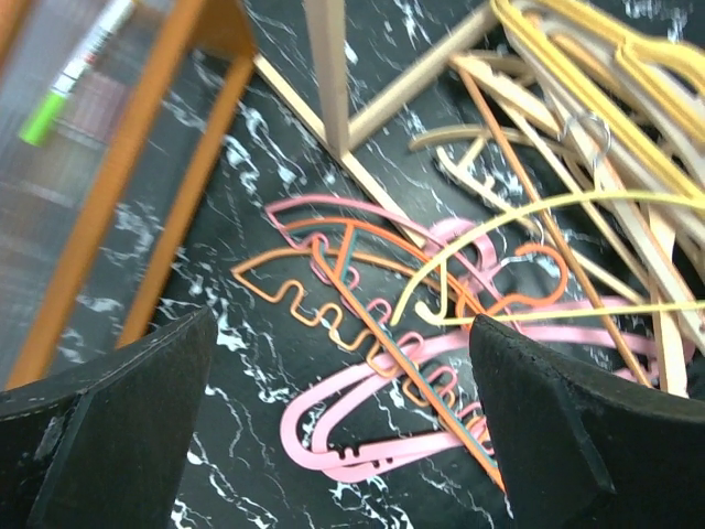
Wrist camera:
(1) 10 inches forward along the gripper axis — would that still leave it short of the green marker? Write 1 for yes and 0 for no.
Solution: 0
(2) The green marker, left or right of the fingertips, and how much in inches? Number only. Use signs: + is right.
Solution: -9.1
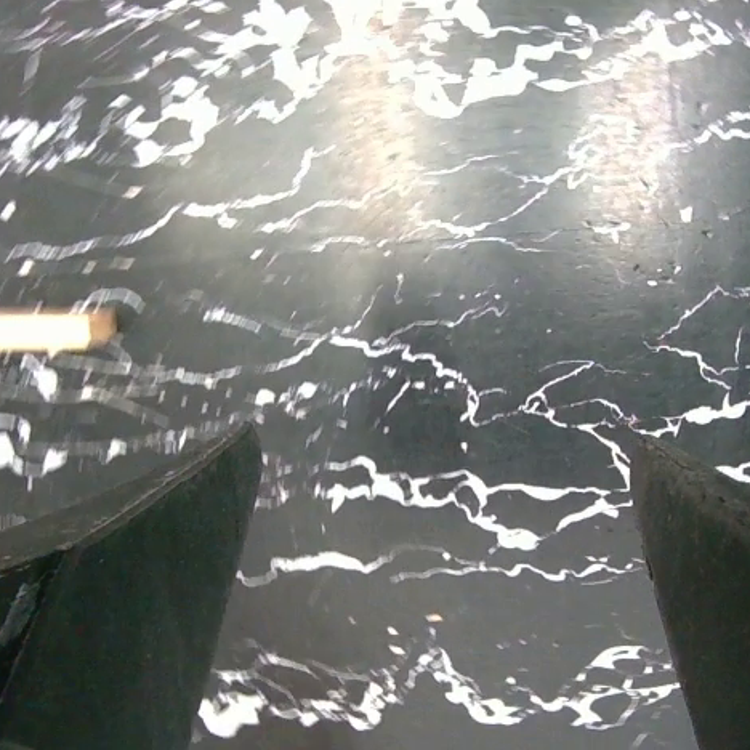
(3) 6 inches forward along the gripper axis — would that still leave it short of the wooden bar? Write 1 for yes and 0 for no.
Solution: 0
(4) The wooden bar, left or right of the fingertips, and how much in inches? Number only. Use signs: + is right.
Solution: -7.9
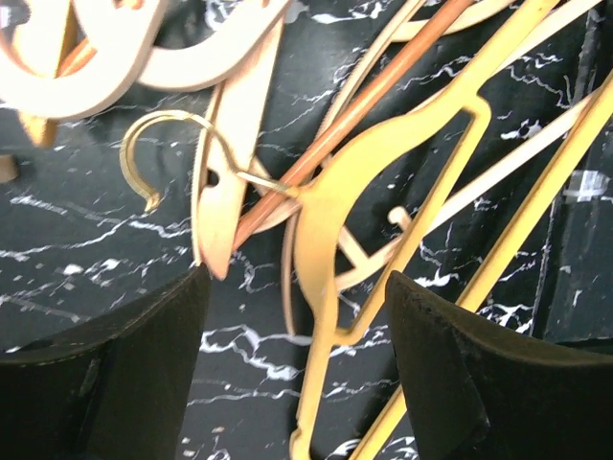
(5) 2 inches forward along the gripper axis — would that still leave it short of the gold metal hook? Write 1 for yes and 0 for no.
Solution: 1
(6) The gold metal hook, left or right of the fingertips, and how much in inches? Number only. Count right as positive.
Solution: -3.5
